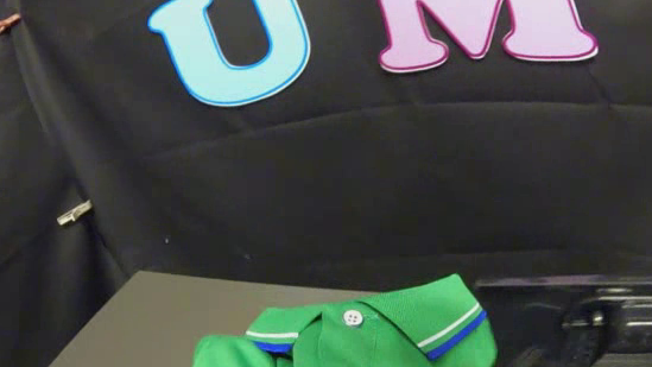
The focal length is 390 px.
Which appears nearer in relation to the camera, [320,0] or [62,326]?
[320,0]

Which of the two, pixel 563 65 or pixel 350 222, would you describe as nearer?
pixel 563 65

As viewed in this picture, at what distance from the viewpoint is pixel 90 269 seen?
1.03m

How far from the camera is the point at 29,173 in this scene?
88.5 centimetres

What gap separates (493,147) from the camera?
26.11 inches

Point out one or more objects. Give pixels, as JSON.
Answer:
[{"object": "collar", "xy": [413, 316]}]

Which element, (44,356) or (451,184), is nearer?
(451,184)

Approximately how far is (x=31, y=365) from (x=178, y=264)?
625 millimetres

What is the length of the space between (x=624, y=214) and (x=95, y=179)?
1333 mm

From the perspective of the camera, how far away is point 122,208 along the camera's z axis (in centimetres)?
107.1

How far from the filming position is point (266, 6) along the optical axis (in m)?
0.66

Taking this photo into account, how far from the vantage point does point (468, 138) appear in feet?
2.21

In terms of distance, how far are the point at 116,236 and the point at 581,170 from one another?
1244 millimetres

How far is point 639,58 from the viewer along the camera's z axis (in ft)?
1.54

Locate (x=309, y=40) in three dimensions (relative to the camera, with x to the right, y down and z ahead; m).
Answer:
(-0.034, -0.304, 0.674)

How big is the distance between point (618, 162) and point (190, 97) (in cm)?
87.2

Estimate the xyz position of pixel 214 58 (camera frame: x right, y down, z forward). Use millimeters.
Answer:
(-227, -302, 744)

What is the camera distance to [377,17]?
615mm
